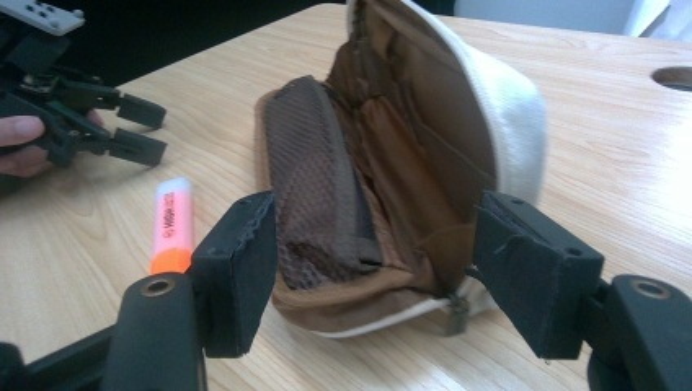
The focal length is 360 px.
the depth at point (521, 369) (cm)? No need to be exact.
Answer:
15 cm, roughly.
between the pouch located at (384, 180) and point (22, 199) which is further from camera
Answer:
That would be point (22, 199).
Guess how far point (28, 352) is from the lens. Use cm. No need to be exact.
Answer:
Depth: 19 cm.
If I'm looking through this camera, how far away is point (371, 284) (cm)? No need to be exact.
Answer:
Maybe 14 cm.
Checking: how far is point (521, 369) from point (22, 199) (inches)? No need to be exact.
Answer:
Best guess: 16 in.
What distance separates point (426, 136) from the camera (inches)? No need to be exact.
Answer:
Roughly 8 in.
